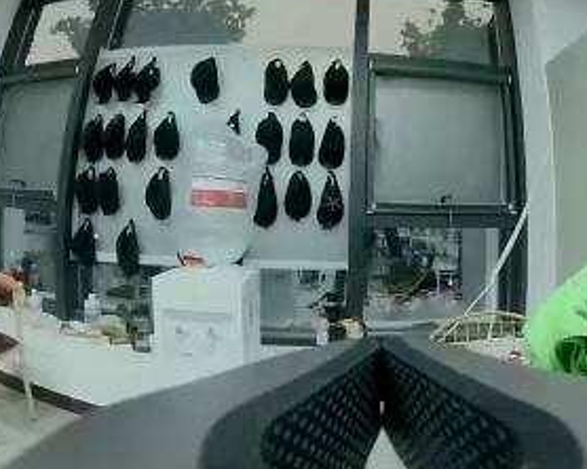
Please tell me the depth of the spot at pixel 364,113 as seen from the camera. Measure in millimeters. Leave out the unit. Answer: 1505
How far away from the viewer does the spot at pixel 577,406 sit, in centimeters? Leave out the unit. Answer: 5.0
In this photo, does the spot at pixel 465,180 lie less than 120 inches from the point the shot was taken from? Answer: Yes
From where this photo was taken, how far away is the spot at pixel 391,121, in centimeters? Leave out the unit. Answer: 152.3
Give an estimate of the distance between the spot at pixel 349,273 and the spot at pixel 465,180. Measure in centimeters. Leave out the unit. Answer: 78.2
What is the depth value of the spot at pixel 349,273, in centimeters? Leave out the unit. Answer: 154.1
